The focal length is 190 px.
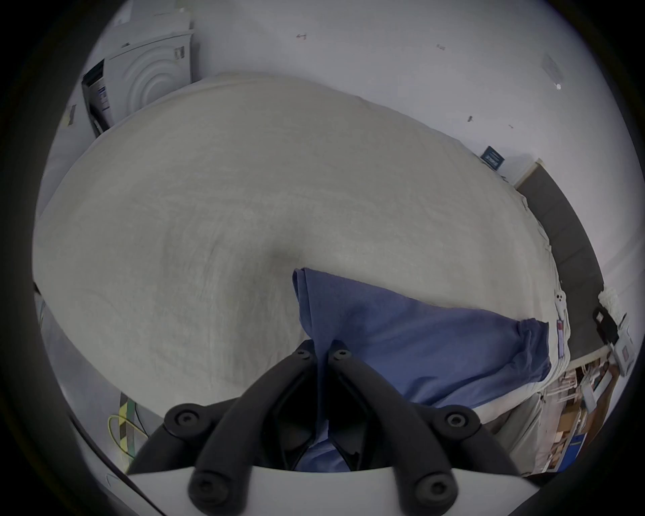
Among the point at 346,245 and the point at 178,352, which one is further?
the point at 346,245

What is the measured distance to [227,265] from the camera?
0.641 feet

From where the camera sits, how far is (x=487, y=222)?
0.392 m

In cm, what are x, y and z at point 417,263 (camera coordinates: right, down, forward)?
(13.9, 0.7, 26.1)

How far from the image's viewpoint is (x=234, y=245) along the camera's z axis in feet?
0.681

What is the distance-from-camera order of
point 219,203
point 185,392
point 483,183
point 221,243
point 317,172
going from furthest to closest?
point 483,183 → point 317,172 → point 219,203 → point 221,243 → point 185,392

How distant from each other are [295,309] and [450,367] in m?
0.225

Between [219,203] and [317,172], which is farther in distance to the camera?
[317,172]

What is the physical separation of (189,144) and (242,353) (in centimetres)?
38.0

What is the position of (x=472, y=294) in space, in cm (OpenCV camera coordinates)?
(26.6, 6.4, 26.7)

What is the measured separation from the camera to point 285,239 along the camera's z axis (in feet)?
0.746

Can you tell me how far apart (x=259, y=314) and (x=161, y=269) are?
0.132 meters

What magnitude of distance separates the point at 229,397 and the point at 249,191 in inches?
9.98

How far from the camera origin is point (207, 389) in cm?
13.4

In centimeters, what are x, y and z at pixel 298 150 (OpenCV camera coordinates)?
(-4.6, -20.0, 31.5)

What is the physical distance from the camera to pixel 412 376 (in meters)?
0.183

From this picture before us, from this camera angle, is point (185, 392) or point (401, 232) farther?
point (401, 232)

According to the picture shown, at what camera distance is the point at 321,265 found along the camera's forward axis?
223 millimetres

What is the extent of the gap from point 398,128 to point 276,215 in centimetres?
58.3

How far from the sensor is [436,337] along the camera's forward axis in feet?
0.668

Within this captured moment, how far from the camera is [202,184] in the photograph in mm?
234

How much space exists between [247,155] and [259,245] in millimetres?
182

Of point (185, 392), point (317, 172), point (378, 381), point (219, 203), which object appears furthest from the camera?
point (317, 172)
